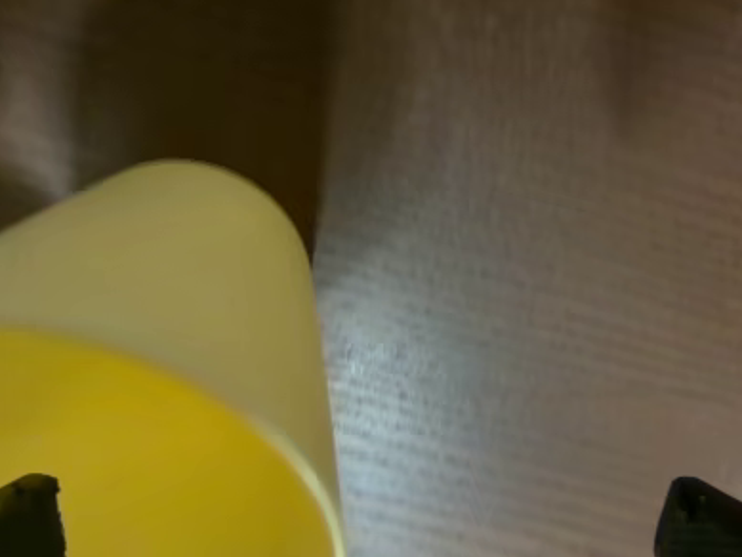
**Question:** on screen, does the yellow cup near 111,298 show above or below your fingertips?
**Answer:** above

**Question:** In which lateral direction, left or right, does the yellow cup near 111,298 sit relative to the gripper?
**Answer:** left

